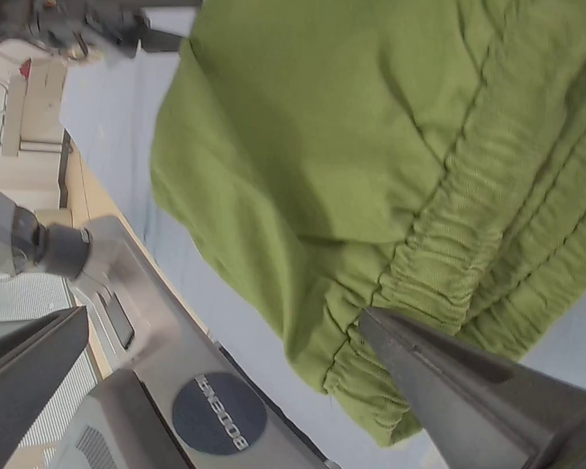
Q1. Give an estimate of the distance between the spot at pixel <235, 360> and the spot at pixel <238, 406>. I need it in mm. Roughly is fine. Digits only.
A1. 39

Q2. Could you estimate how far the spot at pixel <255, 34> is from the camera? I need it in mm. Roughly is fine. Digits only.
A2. 167

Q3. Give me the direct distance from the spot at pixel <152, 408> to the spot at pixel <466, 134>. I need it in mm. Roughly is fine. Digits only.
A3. 294

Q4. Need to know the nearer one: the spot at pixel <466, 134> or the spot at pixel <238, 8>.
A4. spot at pixel <466, 134>

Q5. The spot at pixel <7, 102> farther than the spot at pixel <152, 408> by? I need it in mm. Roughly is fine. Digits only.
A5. 1519

